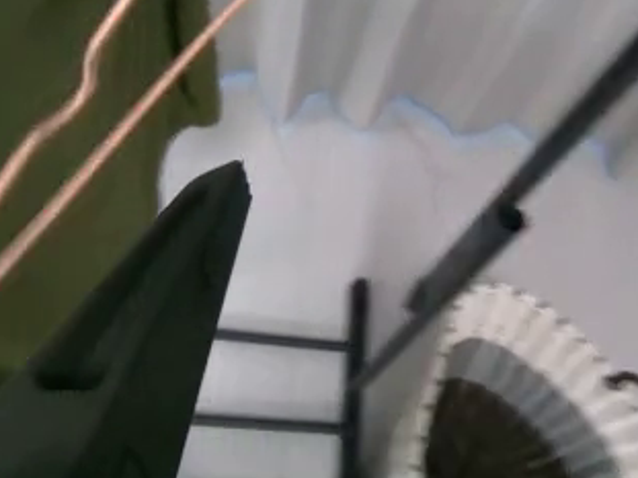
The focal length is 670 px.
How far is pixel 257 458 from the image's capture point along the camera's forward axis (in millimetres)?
1137

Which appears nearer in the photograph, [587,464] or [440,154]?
[587,464]

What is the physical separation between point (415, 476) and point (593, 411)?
31.4 centimetres

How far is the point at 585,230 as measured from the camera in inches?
55.33

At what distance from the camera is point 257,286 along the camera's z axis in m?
1.249

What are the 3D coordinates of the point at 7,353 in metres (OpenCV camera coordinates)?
(-0.183, 0.068, 0.443)

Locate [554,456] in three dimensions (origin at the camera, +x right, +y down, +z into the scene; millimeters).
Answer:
(378, 351, 1031)

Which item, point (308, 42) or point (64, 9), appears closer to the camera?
point (64, 9)

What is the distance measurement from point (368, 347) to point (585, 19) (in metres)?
0.710

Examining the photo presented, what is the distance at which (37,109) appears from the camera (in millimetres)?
413

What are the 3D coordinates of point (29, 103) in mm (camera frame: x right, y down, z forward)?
(-160, -78, 407)

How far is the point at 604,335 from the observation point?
1.321 metres

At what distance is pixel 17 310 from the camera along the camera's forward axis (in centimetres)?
44.5

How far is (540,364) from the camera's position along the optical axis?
0.921 metres

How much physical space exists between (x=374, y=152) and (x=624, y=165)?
0.578 m

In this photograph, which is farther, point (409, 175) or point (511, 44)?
point (409, 175)

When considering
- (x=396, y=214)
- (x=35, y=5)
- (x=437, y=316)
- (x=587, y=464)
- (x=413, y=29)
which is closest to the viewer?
(x=35, y=5)

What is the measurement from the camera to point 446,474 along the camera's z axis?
1.153 m

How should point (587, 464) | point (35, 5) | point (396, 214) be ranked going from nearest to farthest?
point (35, 5) < point (587, 464) < point (396, 214)

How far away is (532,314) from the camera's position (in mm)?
850

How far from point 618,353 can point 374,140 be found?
2.239 ft

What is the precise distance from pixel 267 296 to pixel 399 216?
307mm

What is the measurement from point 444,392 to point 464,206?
1.426 feet
